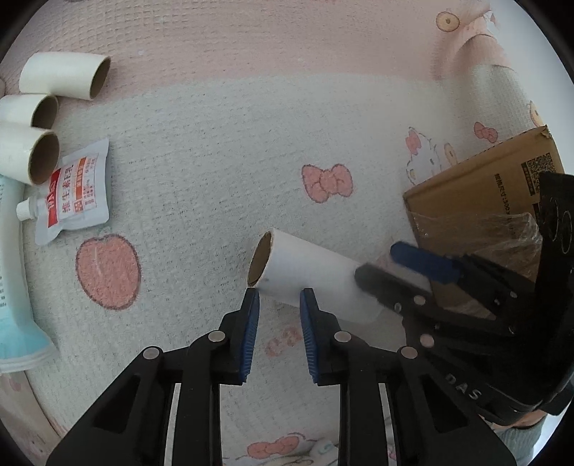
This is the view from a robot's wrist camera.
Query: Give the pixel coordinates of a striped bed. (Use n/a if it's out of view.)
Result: n/a
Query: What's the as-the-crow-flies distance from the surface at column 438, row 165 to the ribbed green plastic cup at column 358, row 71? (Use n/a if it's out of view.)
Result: n/a
Query: The surface at column 346, row 377 and the white paper roll at column 308, row 278: distance? (Use n/a if it's out of view.)
Result: 7.2 centimeters.
Query: Is a pale mat in the frame?
Result: Yep.
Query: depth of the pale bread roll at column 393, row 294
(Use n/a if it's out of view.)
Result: n/a
